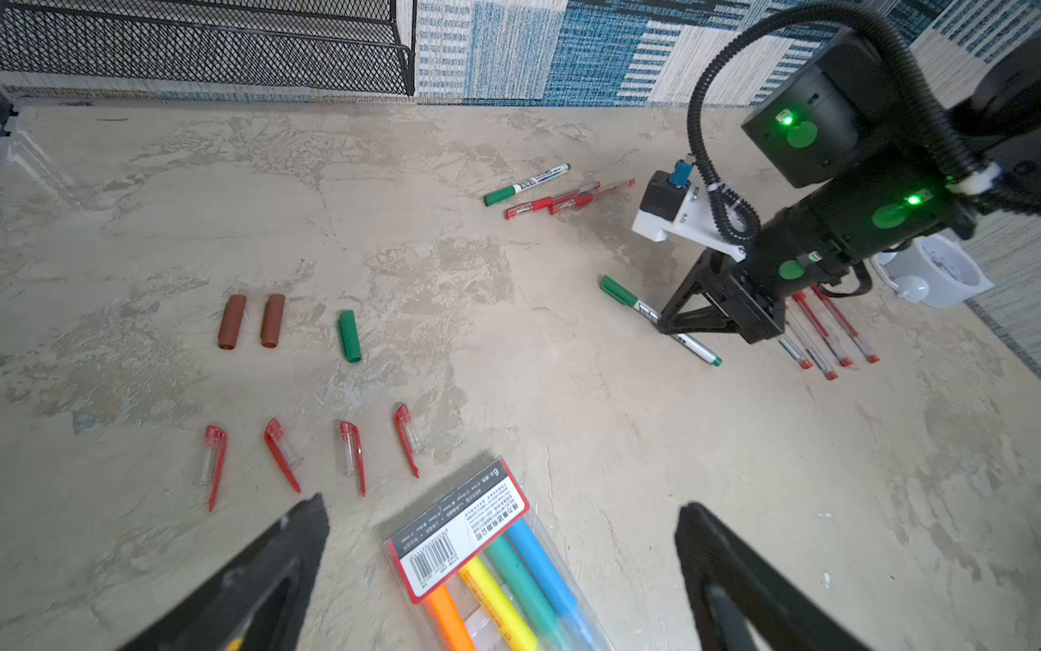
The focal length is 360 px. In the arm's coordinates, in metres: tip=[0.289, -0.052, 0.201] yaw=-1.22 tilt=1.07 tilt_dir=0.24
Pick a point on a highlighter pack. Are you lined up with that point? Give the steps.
Highlighter pack: at (482, 570)
Going straight down, the gripper lands at: (447, 556)
Error right in the image ~ 0.024 m
Error up in the image ~ -0.008 m
Image right, in the arm's axes = (cos(yaw), sin(yaw)) = (cos(-1.22), sin(-1.22)) = (0.344, -0.939)
Image up, in the arm's axes = (-sin(yaw), cos(yaw)) = (0.939, 0.344)
Move = error right * image right + error up * image up = 0.024 * (0.344, -0.939) + (-0.008) * (0.939, 0.344) = (0.001, -0.025) m
Goal = tip + move = (0.289, -0.052) + (0.001, -0.025) = (0.290, -0.077) m
Length of the move = sqrt(0.001**2 + (-0.025)**2) = 0.025 m
Lined up (within 0.02 m)? 0.025 >= 0.02, so no
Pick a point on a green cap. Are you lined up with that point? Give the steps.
Green cap: at (609, 286)
Going straight down, the gripper lands at: (447, 556)
Error right in the image ~ 0.159 m
Error up in the image ~ 0.231 m
Image right, in the arm's axes = (cos(yaw), sin(yaw)) = (cos(-1.22), sin(-1.22)) = (0.344, -0.939)
Image up, in the arm's axes = (-sin(yaw), cos(yaw)) = (0.939, 0.344)
Move = error right * image right + error up * image up = 0.159 * (0.344, -0.939) + 0.231 * (0.939, 0.344) = (0.272, -0.070) m
Goal = tip + move = (0.289, -0.052) + (0.272, -0.070) = (0.561, -0.122) m
Length of the move = sqrt(0.272**2 + (-0.070)**2) = 0.281 m
Lined up (within 0.02 m)? 0.281 >= 0.02, so no
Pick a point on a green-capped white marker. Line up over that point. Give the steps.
Green-capped white marker: at (500, 195)
Going straight down, the gripper lands at: (447, 556)
Error right in the image ~ 0.039 m
Error up in the image ~ 0.333 m
Image right, in the arm's axes = (cos(yaw), sin(yaw)) = (cos(-1.22), sin(-1.22)) = (0.344, -0.939)
Image up, in the arm's axes = (-sin(yaw), cos(yaw)) = (0.939, 0.344)
Move = error right * image right + error up * image up = 0.039 * (0.344, -0.939) + 0.333 * (0.939, 0.344) = (0.326, 0.078) m
Goal = tip + move = (0.289, -0.052) + (0.326, 0.078) = (0.615, 0.026) m
Length of the move = sqrt(0.326**2 + 0.078**2) = 0.335 m
Lined up already (within 0.02 m)? 0.335 >= 0.02, so no
